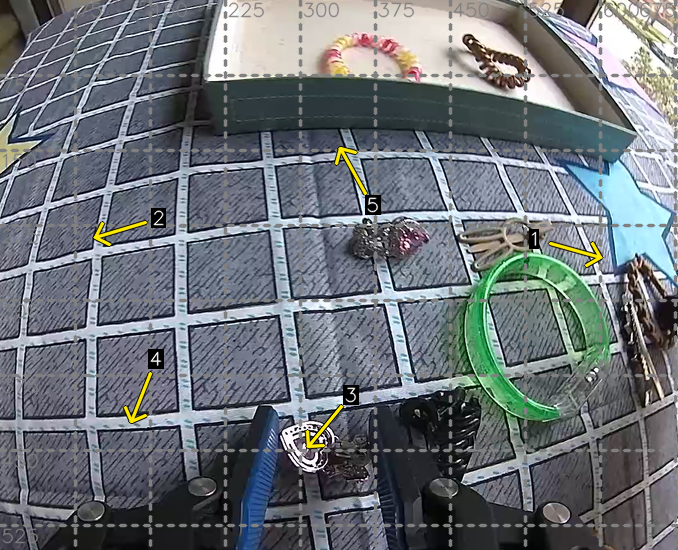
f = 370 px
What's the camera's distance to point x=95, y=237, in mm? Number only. 154
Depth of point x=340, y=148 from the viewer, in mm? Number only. 188
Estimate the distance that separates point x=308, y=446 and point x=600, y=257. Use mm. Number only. 191
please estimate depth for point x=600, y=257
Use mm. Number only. 182
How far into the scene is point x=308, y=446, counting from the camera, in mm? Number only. 119
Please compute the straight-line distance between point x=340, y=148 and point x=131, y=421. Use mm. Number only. 162
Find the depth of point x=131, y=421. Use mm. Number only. 120
